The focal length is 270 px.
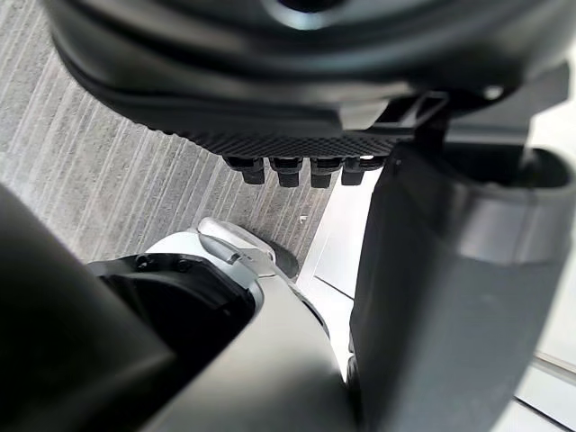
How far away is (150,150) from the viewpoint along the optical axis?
0.57m

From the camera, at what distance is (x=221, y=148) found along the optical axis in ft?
0.27

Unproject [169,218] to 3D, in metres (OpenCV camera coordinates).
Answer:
(-0.284, -0.026, 0.590)

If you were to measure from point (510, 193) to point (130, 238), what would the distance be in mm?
661

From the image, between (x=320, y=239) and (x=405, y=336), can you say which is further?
(x=320, y=239)

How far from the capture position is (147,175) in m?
0.57

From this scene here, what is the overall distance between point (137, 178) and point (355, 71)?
63.8 centimetres

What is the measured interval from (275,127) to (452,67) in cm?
3.5

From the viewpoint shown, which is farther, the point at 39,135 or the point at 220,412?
the point at 39,135

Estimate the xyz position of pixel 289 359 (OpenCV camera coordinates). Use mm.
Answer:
(-2, 32, 67)

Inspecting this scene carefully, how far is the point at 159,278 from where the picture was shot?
0.10 meters

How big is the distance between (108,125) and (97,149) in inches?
2.15

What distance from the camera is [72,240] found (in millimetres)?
547

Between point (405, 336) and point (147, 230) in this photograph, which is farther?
point (147, 230)

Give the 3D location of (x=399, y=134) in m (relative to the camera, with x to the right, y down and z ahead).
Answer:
(0.023, -0.022, 0.063)

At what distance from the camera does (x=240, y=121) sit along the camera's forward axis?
0.06 m

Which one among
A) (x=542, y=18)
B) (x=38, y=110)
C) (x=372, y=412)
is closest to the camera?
(x=542, y=18)

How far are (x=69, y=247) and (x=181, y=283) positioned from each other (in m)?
0.60

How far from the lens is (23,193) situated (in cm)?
51.9

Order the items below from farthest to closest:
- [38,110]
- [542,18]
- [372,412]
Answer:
[38,110], [372,412], [542,18]

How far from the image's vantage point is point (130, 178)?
567mm

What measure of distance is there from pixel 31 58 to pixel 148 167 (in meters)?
0.29

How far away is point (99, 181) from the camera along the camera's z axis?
0.55 m
